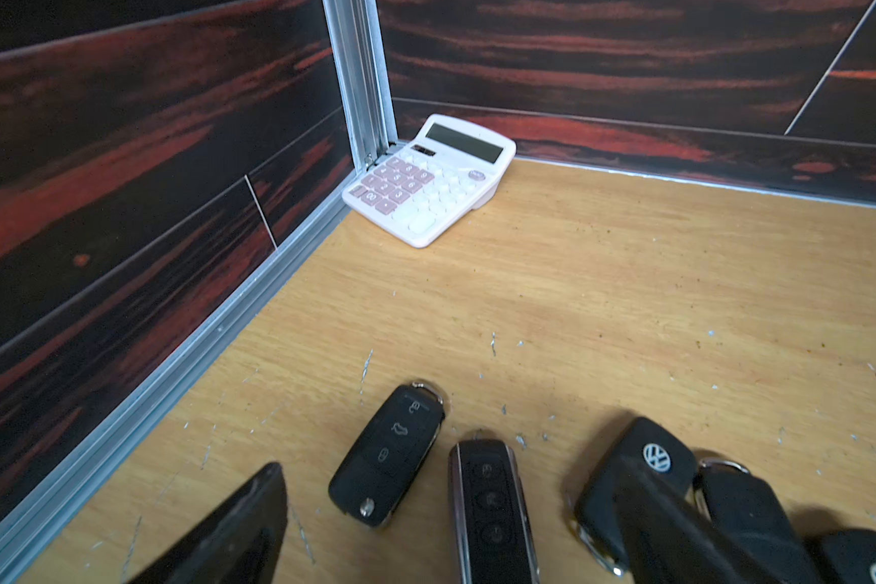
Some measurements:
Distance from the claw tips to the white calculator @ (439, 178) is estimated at 0.286 m.
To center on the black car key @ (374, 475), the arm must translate left.
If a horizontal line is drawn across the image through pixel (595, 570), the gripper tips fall above it.
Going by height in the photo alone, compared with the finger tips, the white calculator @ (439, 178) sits higher.
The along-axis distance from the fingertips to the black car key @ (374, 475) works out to 0.045 m.
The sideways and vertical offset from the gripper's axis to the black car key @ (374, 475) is 0.034 m to the left and 0.064 m down.
